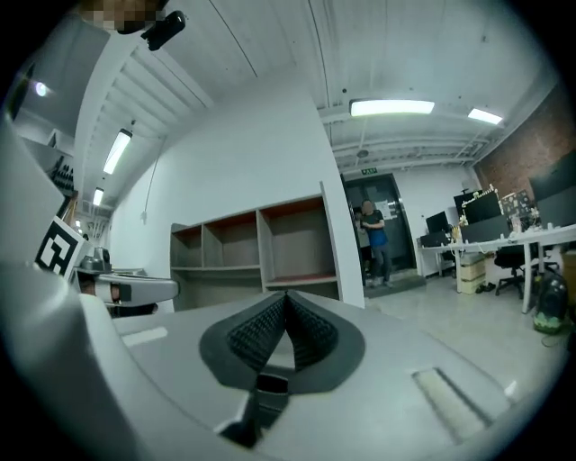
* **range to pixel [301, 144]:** 0.66 m
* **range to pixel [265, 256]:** 0.49 m
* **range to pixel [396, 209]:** 2.66 m
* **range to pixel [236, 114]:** 0.89 m
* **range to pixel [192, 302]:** 0.68 m
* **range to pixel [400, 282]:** 2.28 m
